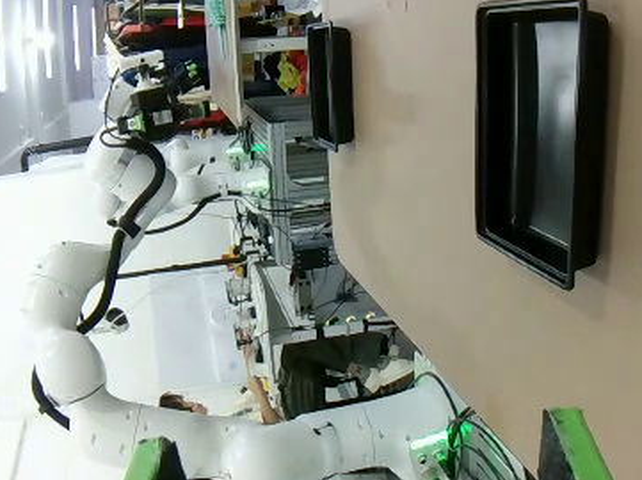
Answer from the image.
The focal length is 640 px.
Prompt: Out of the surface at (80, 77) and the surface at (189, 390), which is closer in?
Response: the surface at (189, 390)

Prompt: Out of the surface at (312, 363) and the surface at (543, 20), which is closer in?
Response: the surface at (543, 20)

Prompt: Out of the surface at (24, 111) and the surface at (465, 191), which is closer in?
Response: the surface at (465, 191)

